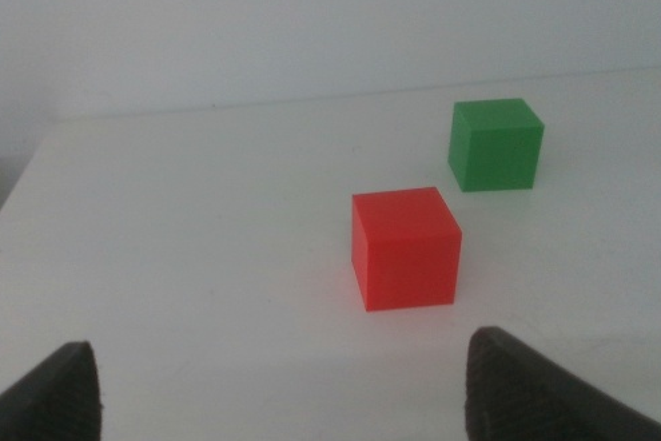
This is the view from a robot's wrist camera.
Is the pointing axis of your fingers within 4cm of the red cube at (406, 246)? No
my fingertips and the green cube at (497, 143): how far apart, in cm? About 35.5cm
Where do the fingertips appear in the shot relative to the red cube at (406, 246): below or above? Below
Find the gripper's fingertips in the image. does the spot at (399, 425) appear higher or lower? Lower
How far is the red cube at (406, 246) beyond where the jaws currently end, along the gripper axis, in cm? About 18.9cm
